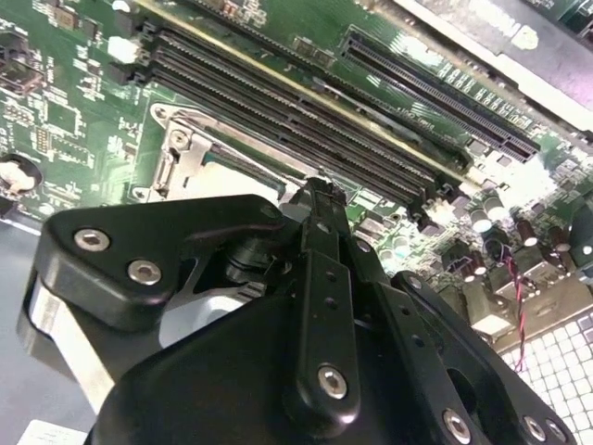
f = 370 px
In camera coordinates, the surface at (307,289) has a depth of 8.2 cm.
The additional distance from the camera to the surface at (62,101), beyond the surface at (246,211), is 6.9 cm.
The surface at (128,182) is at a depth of 20.1 cm.
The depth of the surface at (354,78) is 14.7 cm.
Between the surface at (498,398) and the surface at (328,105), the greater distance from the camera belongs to the surface at (328,105).
